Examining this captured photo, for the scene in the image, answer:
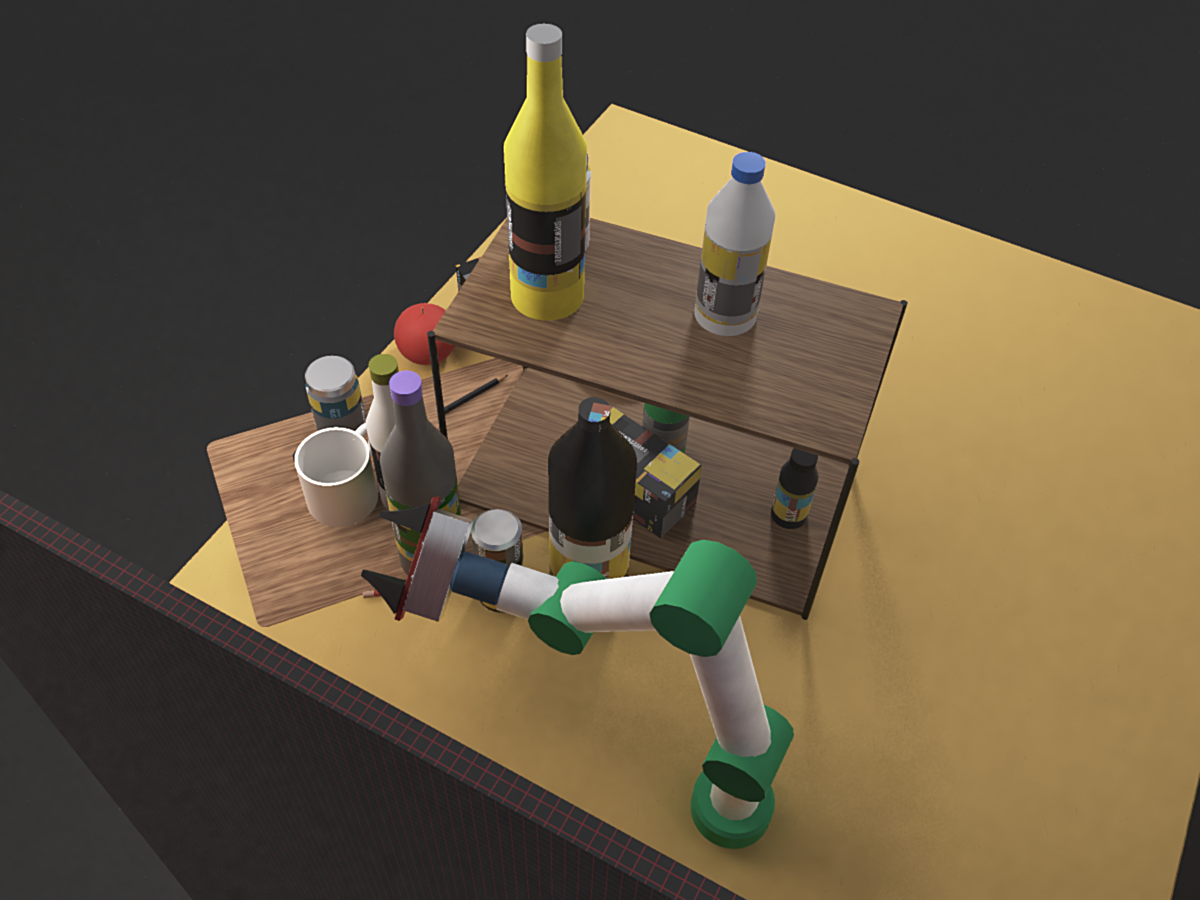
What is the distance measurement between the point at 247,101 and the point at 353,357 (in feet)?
3.230

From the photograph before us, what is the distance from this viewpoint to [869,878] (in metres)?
1.123

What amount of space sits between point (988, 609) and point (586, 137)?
3.186ft

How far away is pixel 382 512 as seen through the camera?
3.697 feet

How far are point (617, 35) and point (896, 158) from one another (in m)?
0.882

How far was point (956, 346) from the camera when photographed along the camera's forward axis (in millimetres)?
1571

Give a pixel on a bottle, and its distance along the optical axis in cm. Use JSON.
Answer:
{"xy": [795, 490], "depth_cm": 130.7}

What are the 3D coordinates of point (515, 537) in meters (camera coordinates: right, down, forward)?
(-0.088, 0.091, 1.199)

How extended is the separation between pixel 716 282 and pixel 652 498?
29.1 centimetres

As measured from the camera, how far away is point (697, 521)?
1370 millimetres

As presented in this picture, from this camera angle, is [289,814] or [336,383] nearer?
[289,814]

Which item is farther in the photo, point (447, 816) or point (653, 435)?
point (653, 435)

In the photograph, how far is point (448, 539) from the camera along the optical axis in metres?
1.115

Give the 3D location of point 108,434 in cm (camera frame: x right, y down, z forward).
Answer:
(-98.9, -3.1, 232.7)

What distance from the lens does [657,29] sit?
328.5cm

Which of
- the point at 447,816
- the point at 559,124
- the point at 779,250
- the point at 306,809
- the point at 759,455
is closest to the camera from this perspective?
the point at 447,816

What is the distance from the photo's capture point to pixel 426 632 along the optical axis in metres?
1.277

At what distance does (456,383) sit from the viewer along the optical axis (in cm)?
150.5
